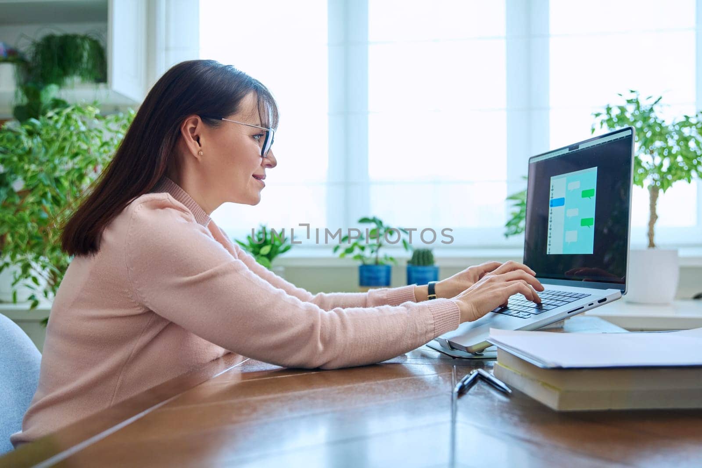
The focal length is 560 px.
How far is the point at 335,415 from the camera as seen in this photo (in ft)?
1.70

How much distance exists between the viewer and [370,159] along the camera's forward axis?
2.51 meters

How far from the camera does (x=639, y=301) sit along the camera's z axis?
188cm

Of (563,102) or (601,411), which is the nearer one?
(601,411)

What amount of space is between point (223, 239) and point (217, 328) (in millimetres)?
484

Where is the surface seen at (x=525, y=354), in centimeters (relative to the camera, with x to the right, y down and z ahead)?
(17, 12, 54)

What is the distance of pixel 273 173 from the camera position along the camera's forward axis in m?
2.55

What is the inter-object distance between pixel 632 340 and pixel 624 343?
35 millimetres

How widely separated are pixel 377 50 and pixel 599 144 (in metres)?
1.63

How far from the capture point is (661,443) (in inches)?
17.5

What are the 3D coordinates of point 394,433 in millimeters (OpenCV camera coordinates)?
(36, 167, 465)

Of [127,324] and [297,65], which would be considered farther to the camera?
[297,65]

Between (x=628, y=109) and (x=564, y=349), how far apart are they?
1600mm

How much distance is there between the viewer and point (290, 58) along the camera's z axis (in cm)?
254

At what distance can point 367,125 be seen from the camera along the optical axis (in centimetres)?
251

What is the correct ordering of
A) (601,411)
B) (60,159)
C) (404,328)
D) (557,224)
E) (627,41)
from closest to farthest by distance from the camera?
(601,411)
(404,328)
(557,224)
(60,159)
(627,41)

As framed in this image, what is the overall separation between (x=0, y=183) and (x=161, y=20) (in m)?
1.01

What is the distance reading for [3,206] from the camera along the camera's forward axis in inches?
82.5

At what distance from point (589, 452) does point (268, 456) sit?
0.24 metres

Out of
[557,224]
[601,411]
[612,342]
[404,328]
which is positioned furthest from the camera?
[557,224]

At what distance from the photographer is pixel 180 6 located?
258 centimetres

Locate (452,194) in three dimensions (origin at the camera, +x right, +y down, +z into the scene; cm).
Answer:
(45, -17, 244)
